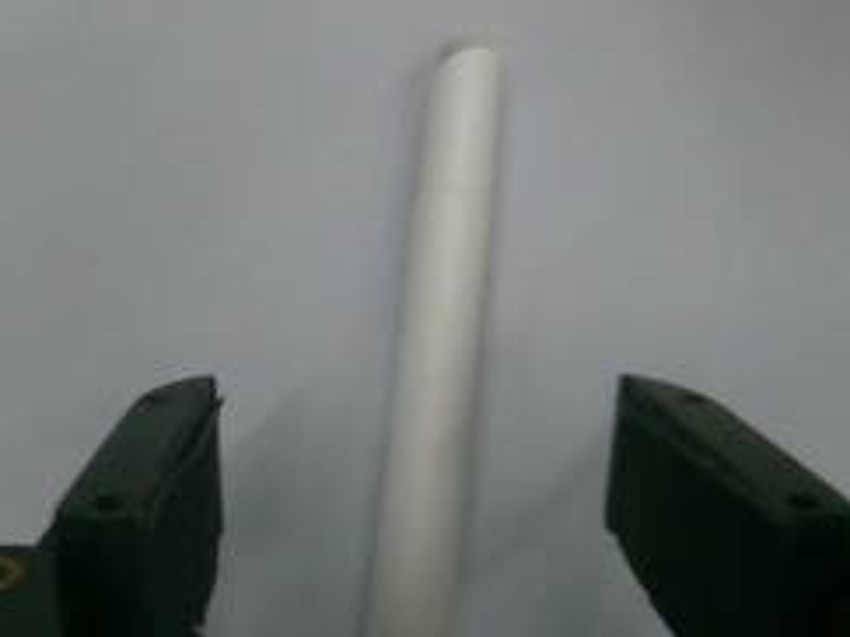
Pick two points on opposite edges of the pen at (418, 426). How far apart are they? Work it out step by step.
Actual size ≈ 1.4 cm
Opposite edges: (388, 423), (475, 432)
Size in pixels = √((475 − 388)² + (432 − 423)²) = 87 px
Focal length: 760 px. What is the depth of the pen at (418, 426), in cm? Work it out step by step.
Distance from the camera = focal length × actual size ÷ size in pixels = 760 × 1.4 ÷ 87 = 12.2 cm
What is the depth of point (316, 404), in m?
0.127
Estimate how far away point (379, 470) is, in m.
0.124
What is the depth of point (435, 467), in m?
0.120
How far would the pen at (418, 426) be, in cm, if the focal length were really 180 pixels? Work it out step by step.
Distance from the camera = focal length × actual size ÷ size in pixels = 180 × 1.4 ÷ 87 = 2.9 cm
